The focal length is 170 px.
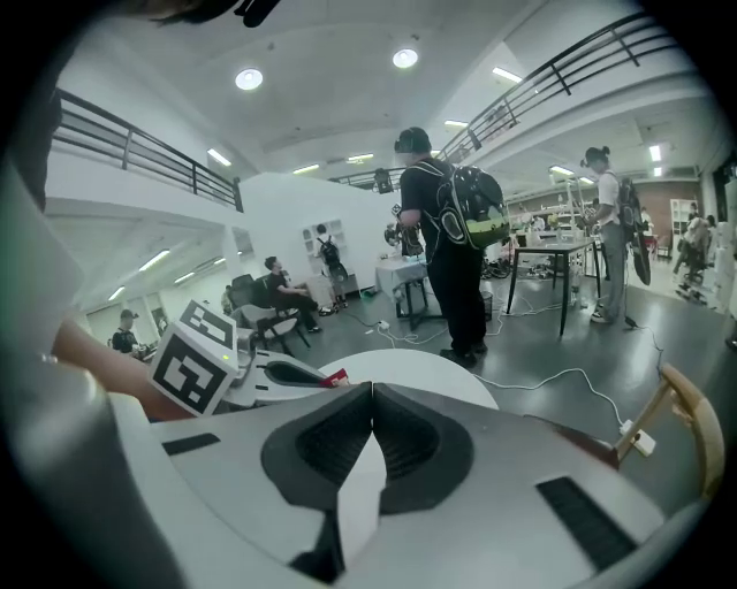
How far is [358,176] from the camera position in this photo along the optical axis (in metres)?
6.062

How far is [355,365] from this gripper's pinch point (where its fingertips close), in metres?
0.463

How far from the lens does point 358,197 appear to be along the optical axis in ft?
14.360

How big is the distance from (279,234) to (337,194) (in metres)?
1.859

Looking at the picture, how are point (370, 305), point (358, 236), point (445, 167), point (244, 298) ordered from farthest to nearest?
point (358, 236), point (370, 305), point (244, 298), point (445, 167)

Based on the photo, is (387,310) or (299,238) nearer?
(387,310)

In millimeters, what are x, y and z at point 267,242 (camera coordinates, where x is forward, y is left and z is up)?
(4091, 2712, 1405)

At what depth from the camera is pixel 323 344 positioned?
2.315 m

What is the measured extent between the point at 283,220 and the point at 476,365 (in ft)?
16.078

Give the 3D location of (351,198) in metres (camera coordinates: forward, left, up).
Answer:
(4.326, 0.513, 2.621)

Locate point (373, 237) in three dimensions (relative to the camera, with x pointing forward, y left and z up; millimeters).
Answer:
(4612, -78, 1582)

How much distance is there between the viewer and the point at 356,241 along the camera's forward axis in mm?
4483

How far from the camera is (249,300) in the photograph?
8.072ft

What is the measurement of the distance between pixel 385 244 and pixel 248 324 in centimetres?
391.5

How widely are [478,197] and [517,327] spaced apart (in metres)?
1.531

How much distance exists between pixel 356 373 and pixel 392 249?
4644 mm

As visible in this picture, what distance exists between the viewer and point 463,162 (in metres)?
3.865

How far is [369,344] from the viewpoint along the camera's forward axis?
6.689 feet

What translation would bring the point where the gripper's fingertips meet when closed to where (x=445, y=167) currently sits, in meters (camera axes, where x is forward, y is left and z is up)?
(0.771, -0.461, 0.839)

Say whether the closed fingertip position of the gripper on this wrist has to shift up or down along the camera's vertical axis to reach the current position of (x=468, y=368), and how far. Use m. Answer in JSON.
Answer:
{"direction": "down", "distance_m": 0.534}

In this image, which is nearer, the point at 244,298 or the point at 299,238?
the point at 244,298

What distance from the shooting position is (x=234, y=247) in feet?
10.806

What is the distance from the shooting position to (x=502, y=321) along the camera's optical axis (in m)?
1.689

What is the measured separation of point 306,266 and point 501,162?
5.515 meters

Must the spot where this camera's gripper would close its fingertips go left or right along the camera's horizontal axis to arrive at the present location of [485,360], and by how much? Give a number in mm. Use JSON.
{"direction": "right", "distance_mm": 957}

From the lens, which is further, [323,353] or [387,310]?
[387,310]

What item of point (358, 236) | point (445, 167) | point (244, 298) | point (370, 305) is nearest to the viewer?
point (445, 167)
